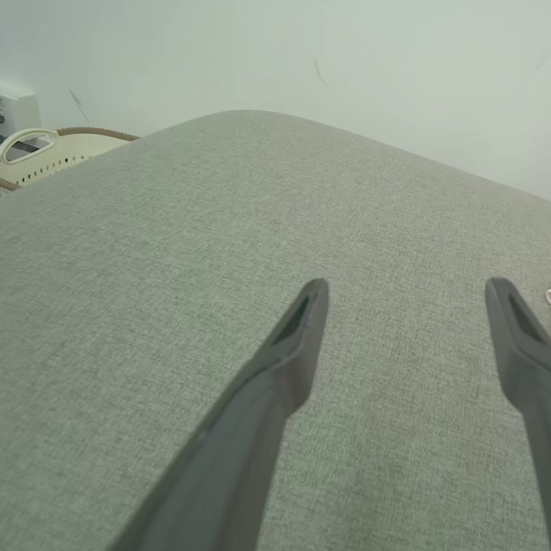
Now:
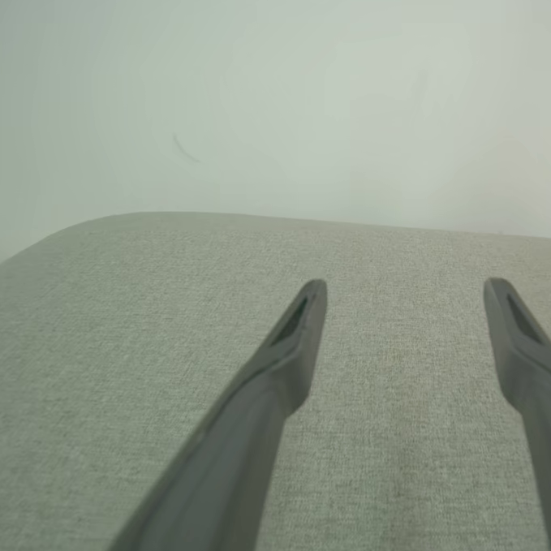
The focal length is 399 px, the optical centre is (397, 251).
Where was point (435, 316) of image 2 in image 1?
[524, 240]
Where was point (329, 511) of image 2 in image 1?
[448, 318]
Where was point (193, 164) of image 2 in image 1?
[324, 87]
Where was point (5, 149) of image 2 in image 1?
[173, 36]
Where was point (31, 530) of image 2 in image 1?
[261, 275]
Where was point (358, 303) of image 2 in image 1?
[466, 216]
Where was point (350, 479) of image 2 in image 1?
[463, 307]
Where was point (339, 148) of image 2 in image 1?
[451, 103]
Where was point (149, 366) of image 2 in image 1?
[323, 210]
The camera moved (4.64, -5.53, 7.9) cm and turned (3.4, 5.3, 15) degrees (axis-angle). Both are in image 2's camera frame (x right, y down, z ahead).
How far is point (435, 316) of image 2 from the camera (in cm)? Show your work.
Match in image 1: (524, 240)
Lens distortion: small
Corrected for the turn = (524, 240) rotated by (-3.4, -5.3, -15) degrees = (481, 236)
Disparity in y = 236 − 316 = -80 px
Pixels from centre = 236 − 251 = -15 px
Depth = (focal length × move down − pixels from centre × move ahead) / disparity = (399 × (-5.53) − (-15) × 7.9) / (-80) = (-2206.47 − (-118.5)) / (-80) = -2087.97 / (-80) = 26.1 cm
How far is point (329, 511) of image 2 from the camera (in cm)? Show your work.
Match in image 1: (448, 318)
Lens distortion: small
Corrected for the turn = (448, 318) rotated by (-3.4, -5.3, -15) degrees = (430, 331)
Disparity in y = 331 − 511 = -180 px
Pixels from centre = 331 − 251 = 80 px
Depth = (focal length × move down − pixels from centre × move ahead) / disparity = (399 × (-5.53) − 80 × 7.9) / (-180) = (-2206.47 − 632) / (-180) = -2838.47 / (-180) = 15.8 cm
